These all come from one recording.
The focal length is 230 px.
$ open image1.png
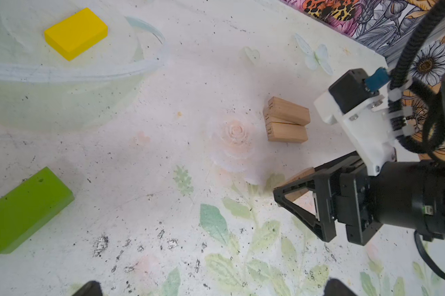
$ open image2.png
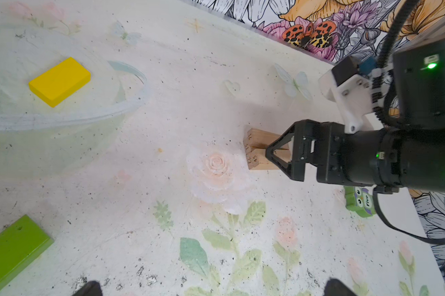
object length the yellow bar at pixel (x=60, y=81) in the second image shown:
6.3cm
